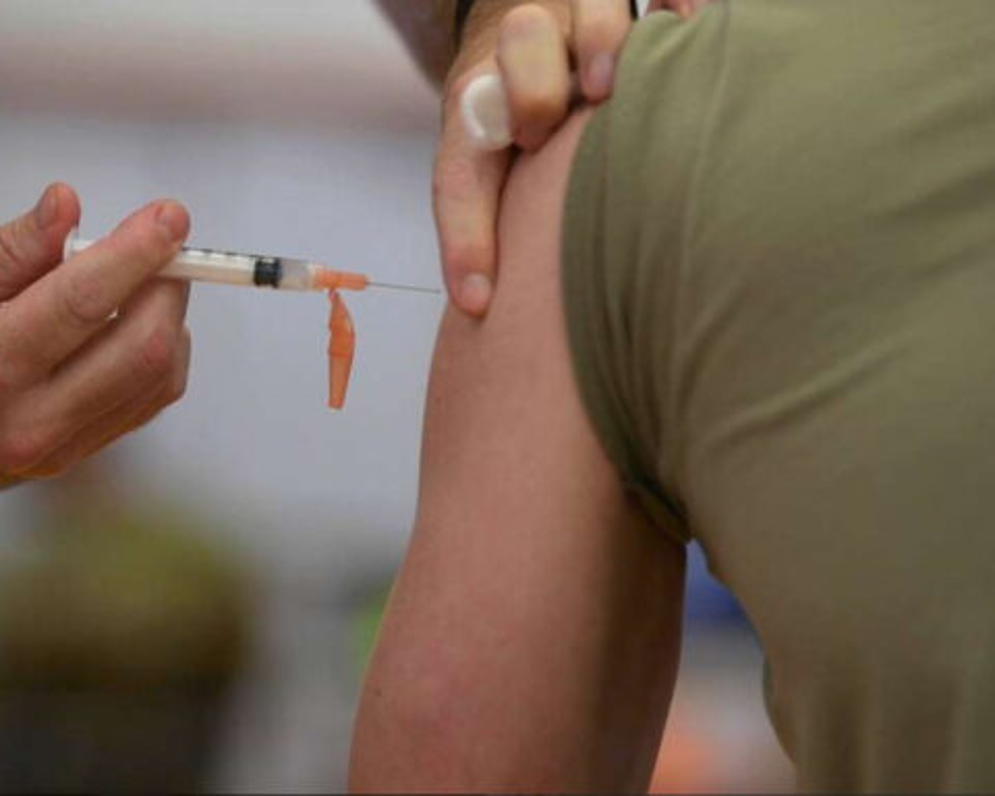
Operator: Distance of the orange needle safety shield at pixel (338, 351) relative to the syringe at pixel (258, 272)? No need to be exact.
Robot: Around 4 centimeters, point to point.
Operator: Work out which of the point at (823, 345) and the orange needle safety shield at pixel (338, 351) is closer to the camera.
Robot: The point at (823, 345) is nearer.
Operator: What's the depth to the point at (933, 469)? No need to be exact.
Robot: Somewhere near 61 centimeters.
